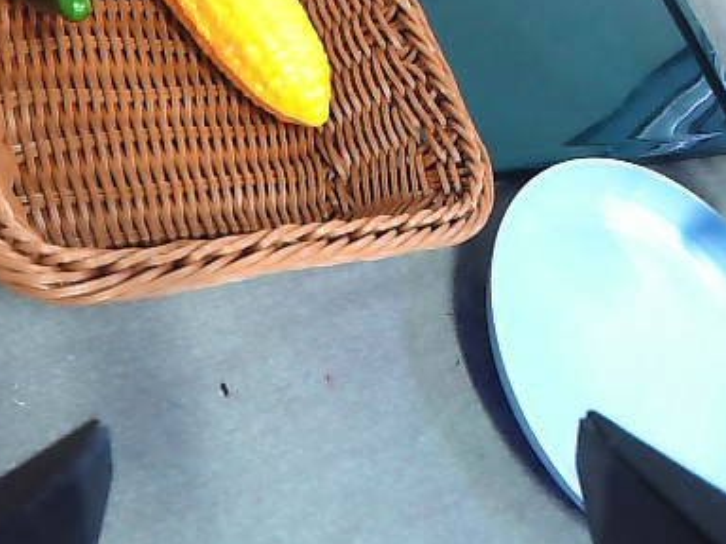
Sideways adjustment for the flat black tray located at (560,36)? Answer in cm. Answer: right: 12 centimeters
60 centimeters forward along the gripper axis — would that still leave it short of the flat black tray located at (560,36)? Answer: nope
